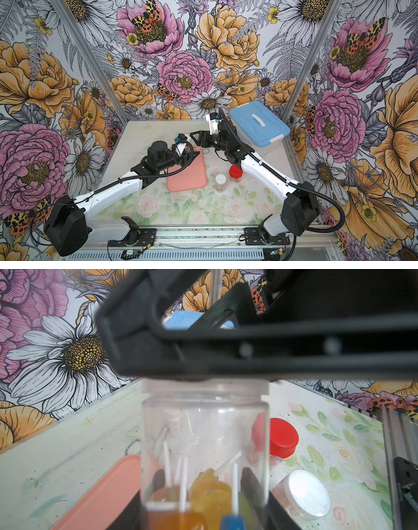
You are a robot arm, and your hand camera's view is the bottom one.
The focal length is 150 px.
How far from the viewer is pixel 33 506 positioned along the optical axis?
0.28 m

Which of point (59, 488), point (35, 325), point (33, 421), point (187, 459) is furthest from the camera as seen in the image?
point (33, 421)

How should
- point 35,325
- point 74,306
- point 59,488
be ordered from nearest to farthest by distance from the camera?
point 59,488, point 35,325, point 74,306

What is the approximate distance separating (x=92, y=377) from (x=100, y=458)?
25.2cm

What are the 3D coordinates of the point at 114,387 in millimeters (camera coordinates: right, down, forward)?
(-330, -25, 540)

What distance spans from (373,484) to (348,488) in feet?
0.21

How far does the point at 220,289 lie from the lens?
2.221 ft

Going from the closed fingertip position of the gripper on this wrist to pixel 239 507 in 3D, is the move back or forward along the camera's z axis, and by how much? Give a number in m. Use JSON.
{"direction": "back", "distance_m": 0.033}

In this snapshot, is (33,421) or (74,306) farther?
(33,421)

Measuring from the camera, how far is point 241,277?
604 mm

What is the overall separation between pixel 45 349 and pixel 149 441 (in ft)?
1.59

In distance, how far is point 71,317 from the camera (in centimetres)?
36.9

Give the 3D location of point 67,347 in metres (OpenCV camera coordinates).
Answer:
(-0.364, -0.119, 0.390)

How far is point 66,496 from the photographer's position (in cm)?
29.0

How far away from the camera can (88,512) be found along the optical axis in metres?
0.27

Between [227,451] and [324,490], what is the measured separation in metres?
0.23

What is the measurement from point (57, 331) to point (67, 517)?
0.39 m

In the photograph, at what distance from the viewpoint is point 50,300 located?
0.33 m

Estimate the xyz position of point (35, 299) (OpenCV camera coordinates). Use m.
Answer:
(-0.365, -0.194, 0.316)

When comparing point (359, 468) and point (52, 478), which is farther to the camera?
point (359, 468)

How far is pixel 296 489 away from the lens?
20.3 centimetres

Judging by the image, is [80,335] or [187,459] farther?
[80,335]

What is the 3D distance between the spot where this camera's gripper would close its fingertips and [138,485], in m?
0.28

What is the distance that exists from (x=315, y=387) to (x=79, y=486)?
2.678 feet

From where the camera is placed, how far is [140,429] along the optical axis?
0.41m

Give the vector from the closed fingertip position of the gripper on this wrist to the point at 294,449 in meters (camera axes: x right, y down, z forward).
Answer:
(0.170, 0.046, 0.183)

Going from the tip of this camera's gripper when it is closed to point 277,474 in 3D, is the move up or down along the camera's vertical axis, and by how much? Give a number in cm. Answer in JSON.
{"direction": "down", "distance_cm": 11.9}
